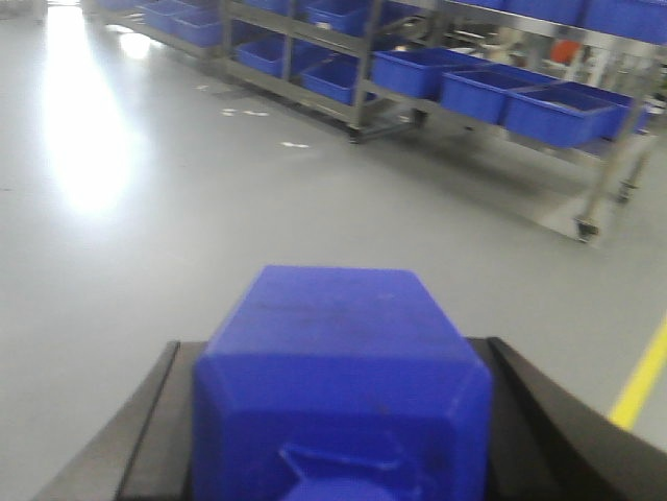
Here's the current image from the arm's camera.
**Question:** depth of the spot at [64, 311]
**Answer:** 62 in

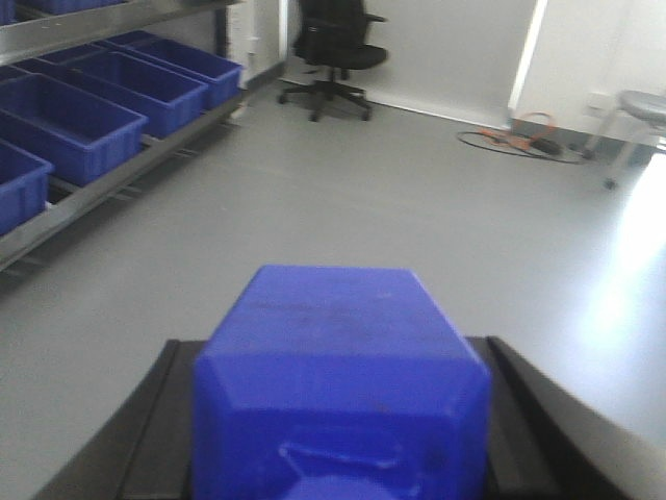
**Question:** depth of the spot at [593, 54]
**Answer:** 123 in

